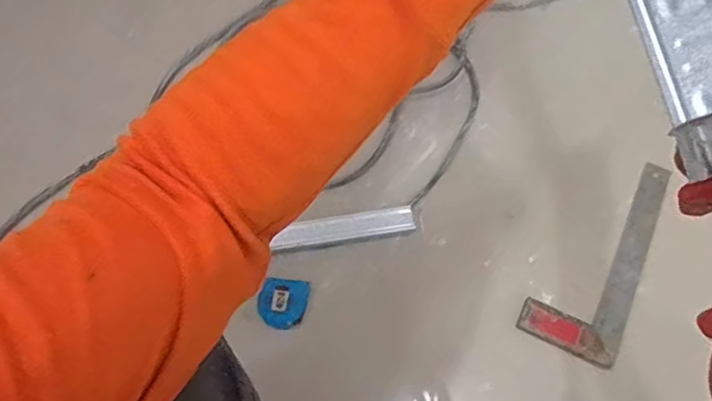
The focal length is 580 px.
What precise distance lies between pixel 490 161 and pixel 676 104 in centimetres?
60.2

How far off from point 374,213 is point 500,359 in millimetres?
238

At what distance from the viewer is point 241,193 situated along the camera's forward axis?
314mm

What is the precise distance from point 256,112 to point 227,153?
0.089ft

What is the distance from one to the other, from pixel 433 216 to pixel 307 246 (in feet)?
0.57

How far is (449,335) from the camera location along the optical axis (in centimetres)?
73.0

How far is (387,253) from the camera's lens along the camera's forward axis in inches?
29.90

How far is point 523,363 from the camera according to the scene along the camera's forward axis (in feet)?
2.33

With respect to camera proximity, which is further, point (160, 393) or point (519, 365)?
point (519, 365)

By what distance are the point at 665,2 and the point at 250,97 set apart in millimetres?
186

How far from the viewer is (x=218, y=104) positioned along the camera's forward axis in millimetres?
295

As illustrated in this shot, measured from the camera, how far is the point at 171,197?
29.4 cm

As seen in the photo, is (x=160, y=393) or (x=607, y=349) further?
(x=607, y=349)

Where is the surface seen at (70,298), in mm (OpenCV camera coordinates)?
(-117, 40, 239)

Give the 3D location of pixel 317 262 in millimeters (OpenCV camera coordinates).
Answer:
(-49, 80, 748)

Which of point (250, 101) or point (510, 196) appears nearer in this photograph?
point (250, 101)

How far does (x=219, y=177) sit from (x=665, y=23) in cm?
21.5

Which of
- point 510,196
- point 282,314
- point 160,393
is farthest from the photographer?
point 510,196

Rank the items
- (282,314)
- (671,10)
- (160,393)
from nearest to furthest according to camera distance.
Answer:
(671,10) → (160,393) → (282,314)

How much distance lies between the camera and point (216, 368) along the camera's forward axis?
1.134ft

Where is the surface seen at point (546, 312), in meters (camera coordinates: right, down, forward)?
(0.238, 0.139, 0.728)

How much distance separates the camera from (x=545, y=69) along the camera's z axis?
88.3 cm

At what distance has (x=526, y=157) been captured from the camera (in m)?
0.82
